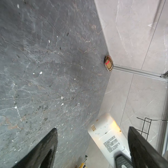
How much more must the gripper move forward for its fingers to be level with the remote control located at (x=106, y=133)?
2.0 inches.
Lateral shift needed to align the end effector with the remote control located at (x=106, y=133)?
Right: 1.0 inches.
